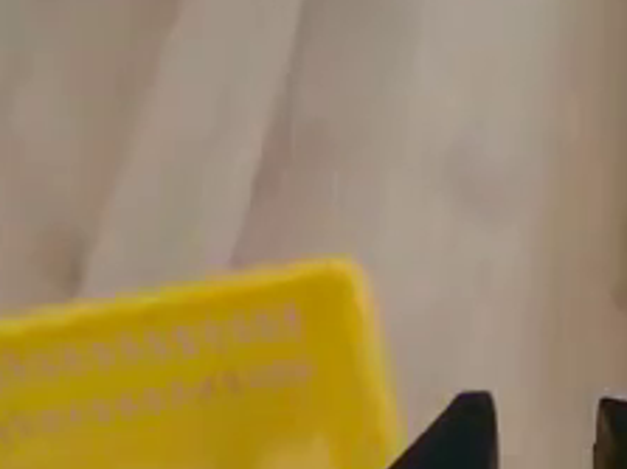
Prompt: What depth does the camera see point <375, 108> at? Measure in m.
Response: 0.322 m

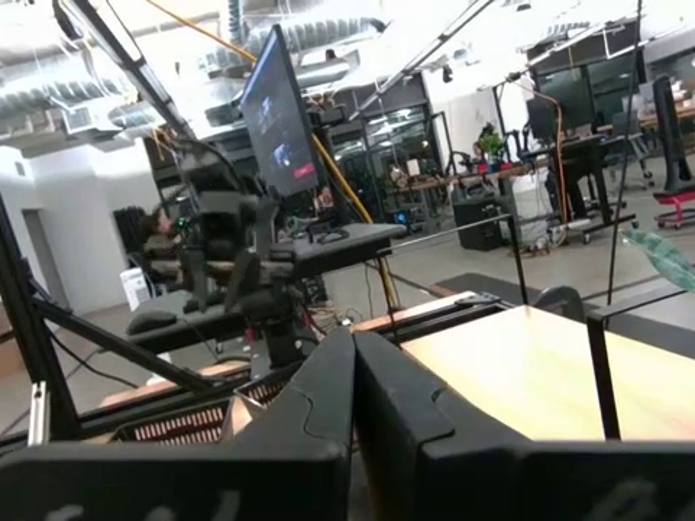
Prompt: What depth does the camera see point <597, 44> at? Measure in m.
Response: 4.706 m

